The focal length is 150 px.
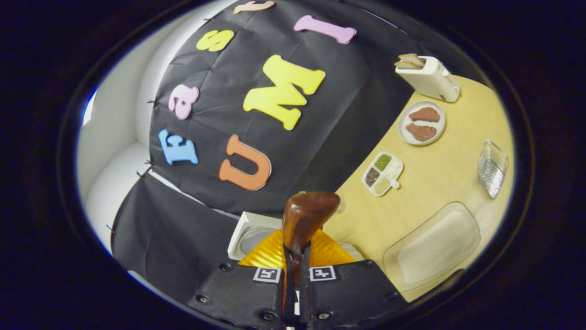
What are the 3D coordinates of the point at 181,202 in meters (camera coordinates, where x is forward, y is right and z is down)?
(0.729, -0.740, 0.255)

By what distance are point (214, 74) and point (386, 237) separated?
1146 millimetres

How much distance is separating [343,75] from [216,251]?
4.789 feet

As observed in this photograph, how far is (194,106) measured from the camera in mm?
659

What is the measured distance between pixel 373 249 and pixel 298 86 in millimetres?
807

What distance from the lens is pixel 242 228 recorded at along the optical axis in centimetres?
33.1

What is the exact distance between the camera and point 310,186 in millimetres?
836

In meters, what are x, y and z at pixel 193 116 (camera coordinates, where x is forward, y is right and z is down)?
(0.687, -0.610, -0.353)

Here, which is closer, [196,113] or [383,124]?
[383,124]

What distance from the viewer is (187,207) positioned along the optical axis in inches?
29.25

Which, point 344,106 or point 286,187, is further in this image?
point 286,187

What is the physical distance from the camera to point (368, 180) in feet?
1.834

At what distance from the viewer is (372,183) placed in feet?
1.741

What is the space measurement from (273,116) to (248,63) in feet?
1.204

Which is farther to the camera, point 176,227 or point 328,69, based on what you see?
point 176,227

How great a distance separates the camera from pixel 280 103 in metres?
0.643

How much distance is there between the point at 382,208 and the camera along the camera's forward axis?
1.411 ft

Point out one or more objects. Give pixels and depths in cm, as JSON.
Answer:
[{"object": "brown wooden spoon", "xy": [305, 218], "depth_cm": 7.9}]
